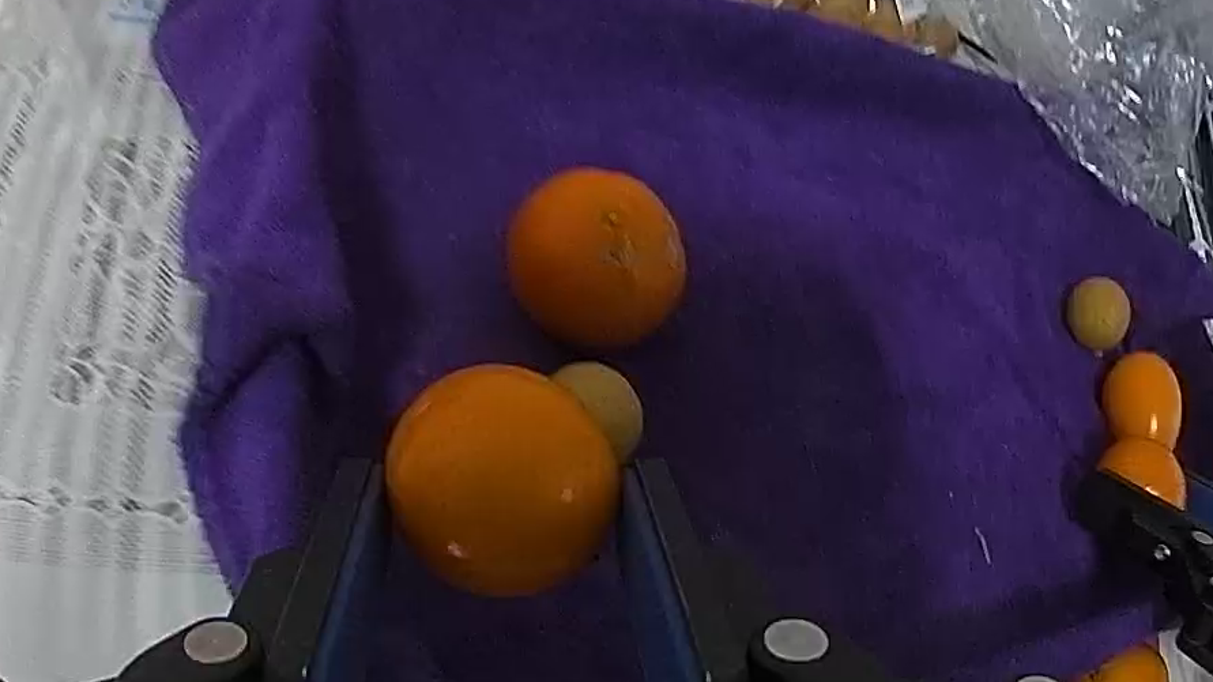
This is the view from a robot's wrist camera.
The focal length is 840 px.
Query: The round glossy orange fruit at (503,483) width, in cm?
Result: 3.0 centimeters
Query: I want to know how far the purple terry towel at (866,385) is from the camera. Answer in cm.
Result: 21.6 centimeters
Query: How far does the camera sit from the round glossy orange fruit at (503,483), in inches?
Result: 4.3 inches
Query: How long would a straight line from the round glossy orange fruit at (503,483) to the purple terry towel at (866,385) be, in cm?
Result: 14.8 centimeters
